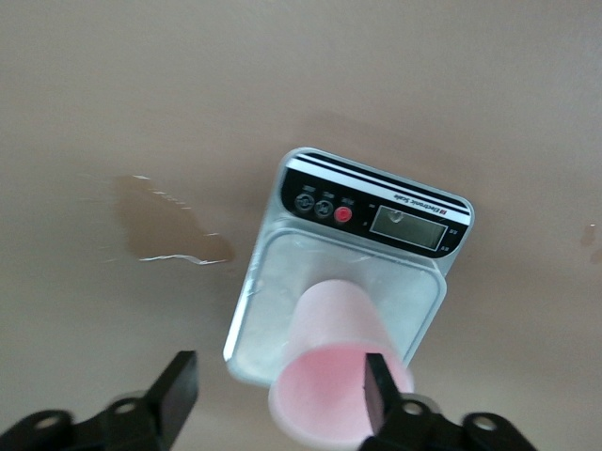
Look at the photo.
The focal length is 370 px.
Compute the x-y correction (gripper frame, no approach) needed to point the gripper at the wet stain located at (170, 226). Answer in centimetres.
left: 9.4 centimetres and up: 5.3 centimetres
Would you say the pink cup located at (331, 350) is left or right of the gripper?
right
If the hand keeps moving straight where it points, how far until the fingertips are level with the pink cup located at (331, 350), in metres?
0.040 metres
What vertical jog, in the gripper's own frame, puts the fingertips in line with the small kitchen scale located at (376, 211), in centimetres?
up: 6.6 centimetres
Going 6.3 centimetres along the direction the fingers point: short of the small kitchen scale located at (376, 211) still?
yes
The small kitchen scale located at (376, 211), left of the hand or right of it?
right
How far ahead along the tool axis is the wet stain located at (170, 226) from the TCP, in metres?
0.126 metres
